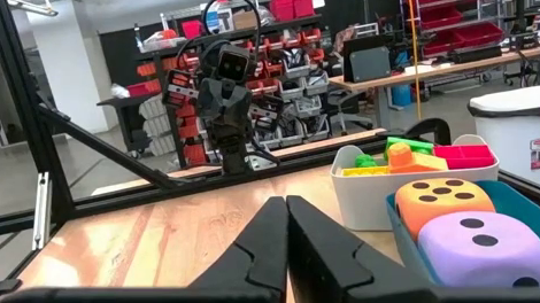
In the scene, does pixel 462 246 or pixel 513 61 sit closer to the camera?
pixel 462 246

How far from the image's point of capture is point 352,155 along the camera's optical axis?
59.5 cm

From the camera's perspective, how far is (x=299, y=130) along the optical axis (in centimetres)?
244.6

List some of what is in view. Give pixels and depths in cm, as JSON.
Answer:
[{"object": "grey tray", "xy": [365, 201], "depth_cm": 49.3}]

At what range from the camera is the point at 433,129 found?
79.3 cm

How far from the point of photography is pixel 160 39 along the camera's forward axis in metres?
2.625

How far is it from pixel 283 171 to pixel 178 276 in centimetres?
35.3

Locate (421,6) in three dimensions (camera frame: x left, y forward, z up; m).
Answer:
(-1.889, 4.731, 1.829)

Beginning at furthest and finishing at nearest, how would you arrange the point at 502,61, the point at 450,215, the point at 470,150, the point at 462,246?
1. the point at 502,61
2. the point at 470,150
3. the point at 450,215
4. the point at 462,246

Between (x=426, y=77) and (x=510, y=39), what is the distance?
32.41 inches

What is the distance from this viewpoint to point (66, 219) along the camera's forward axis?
72.1cm

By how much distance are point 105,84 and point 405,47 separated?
13.363ft

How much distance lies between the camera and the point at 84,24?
4.997 meters

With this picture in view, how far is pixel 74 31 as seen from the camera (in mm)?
4939

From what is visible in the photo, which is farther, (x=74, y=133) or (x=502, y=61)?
(x=502, y=61)

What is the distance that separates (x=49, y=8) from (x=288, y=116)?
423.4 cm

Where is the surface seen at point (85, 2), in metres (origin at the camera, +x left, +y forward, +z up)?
(2.580, 4.956, 2.082)

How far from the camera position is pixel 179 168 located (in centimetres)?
293.6
